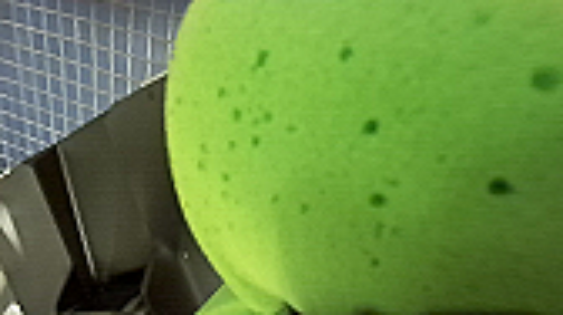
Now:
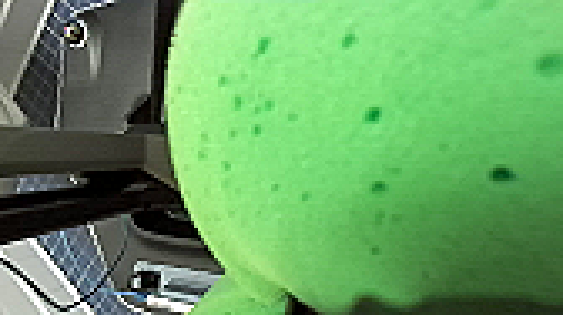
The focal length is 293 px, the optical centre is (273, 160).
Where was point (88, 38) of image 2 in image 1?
out of view
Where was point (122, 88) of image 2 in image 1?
[45, 254]
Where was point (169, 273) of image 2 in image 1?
out of view
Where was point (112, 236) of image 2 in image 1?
out of view
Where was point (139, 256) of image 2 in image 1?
out of view
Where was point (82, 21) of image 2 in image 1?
out of view
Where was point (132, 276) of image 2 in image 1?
out of view
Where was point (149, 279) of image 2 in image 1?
out of view
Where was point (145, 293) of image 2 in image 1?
out of view
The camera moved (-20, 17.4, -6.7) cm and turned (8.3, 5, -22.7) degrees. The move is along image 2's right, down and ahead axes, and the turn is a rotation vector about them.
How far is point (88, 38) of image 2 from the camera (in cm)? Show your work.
Match in image 1: out of view, so can't triangulate
Estimated depth: about 51.6 cm
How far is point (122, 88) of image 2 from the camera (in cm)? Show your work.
Match in image 1: (45, 254)
Lens distortion: small
Without the rotation = (45, 254) rotated by (-8.3, -5, 22.7) degrees = (-39, 197)
Disparity in x = -39 - 122 = -161 px
Pixels from centre = -39 - 273 = -312 px
Depth = (focal length * move right - pixels from centre * move ahead) / disparity = (293 * (-20) - (-312) * (-6.7)) / (-161) = (-5860 - 2090.4) / (-161) = -7950.4 / (-161) = 49.4 cm
